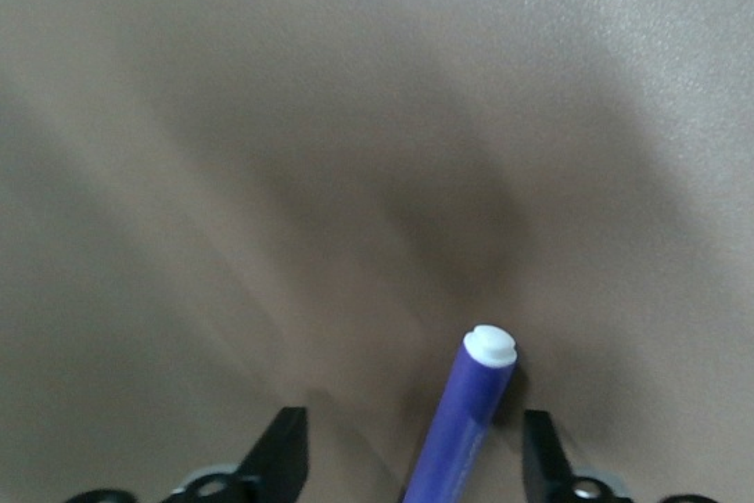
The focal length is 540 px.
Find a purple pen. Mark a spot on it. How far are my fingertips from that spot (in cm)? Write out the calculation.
Where the fingertips would meet: pixel (414, 434), depth ≈ 16.4 cm
Purple pen: pixel (488, 356), depth ≈ 13.6 cm
Forward = object depth − fingertip depth = 13.6 − 16.4 = -2.8 cm
Right of the fingertips ≈ 2.1 cm
Down from the fingertips ≈ -3.1 cm
Total distance = √(forward² + right² + down²) = √((-2.8)² + 2.1² + (-3.1)²) = 4.7 cm
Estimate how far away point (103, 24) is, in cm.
13.5
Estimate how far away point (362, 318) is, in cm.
14.8
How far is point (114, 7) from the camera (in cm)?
13.3
